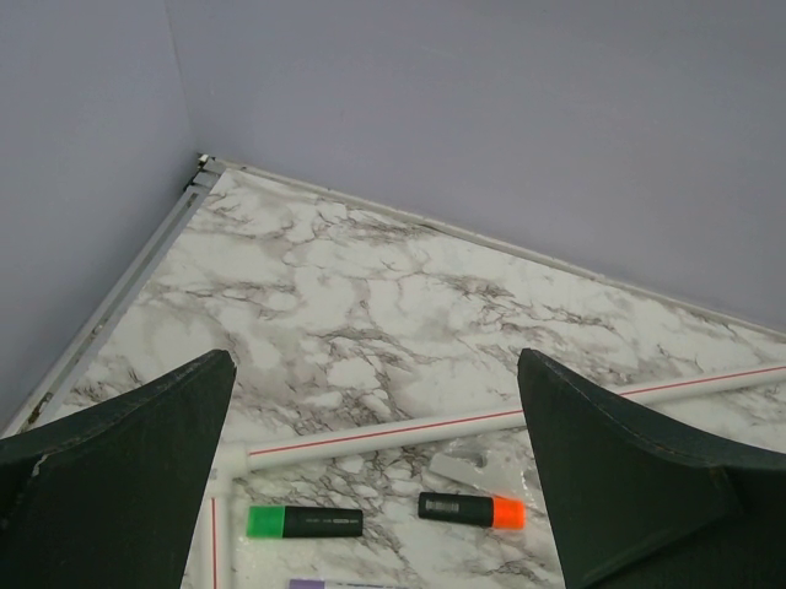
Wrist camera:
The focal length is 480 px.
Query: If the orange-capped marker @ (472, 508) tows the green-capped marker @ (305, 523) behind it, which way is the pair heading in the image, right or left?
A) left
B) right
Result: B) right
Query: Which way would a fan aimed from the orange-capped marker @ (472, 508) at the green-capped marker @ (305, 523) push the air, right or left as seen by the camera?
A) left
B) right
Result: A) left
